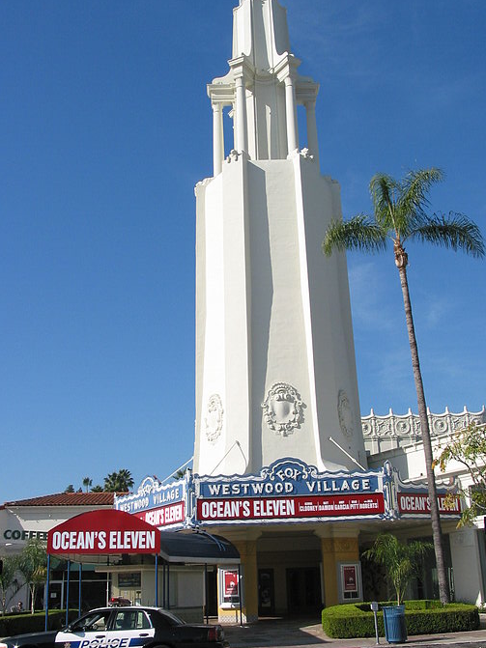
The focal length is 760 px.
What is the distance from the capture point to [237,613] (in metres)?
31.5

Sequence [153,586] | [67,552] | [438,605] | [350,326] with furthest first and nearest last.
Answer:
1. [350,326]
2. [153,586]
3. [438,605]
4. [67,552]

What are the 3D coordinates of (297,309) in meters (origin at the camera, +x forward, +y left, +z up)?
(37.71, -2.70, 0.73)

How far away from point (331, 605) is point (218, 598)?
4741mm

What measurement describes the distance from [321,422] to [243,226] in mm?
10715

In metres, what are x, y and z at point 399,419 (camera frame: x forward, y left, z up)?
(52.52, -10.82, -6.60)

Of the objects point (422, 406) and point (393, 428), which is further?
point (393, 428)

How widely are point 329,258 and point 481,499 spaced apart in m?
18.2

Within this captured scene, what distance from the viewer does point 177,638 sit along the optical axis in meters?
16.9

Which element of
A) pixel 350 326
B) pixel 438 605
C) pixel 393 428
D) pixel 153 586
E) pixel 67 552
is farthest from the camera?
pixel 393 428

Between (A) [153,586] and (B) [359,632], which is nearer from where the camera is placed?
(B) [359,632]

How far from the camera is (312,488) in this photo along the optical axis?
97.7 ft

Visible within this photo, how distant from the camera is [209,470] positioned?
36205mm

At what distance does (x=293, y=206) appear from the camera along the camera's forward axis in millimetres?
39284

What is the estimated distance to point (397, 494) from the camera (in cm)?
3031

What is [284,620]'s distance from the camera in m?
33.4

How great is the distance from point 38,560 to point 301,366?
1677cm

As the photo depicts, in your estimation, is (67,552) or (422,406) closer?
(67,552)

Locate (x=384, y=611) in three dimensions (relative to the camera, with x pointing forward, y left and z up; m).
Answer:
(22.57, -4.16, -8.49)

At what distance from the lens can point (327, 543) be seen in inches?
1284

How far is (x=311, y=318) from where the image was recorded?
3701cm

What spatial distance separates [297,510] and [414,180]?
13549 mm

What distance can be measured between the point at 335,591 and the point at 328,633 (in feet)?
25.5
